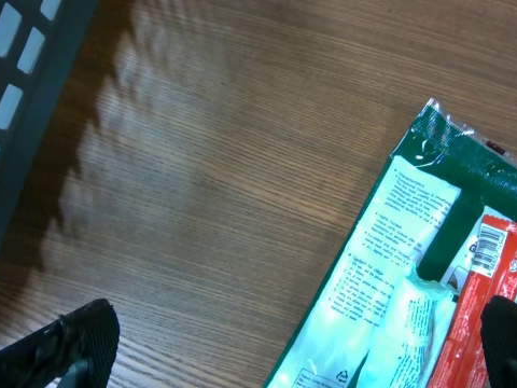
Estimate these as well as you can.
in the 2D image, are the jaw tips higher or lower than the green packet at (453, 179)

Lower.

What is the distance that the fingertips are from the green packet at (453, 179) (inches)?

7.5 in.

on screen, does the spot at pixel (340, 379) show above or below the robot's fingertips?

Below.

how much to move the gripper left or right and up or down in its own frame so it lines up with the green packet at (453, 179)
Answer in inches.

Right 4.2 in, down 1.0 in.

